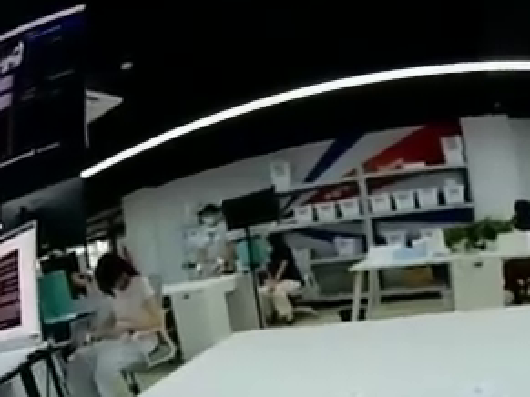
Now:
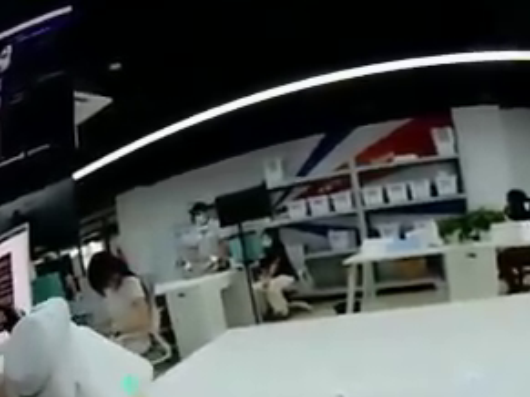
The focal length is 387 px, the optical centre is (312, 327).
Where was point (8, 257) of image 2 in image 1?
[15, 254]
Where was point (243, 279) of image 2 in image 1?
[248, 283]
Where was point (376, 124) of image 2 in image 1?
[385, 131]
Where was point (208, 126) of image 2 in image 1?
[217, 129]
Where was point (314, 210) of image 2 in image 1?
[321, 216]
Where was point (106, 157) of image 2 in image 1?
[115, 157]
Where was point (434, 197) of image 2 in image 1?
[441, 206]
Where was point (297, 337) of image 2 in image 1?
[302, 343]
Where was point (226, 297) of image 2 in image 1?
[231, 301]
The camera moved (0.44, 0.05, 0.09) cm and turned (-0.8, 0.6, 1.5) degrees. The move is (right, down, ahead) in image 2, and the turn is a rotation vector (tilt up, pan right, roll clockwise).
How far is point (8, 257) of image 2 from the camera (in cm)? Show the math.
Match in image 1: (15, 254)
Lens distortion: too large to triangulate
Depth by eye ≈ 60.8 cm
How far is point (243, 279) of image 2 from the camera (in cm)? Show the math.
Match in image 1: (248, 283)
Lens distortion: small
With the camera's turn undone = (248, 283) rotated by (0.8, -0.6, -1.5) degrees = (243, 279)
Shift in x = 243 − 243 = 0 px, too small to triangulate
Depth by eye ≈ 446.1 cm
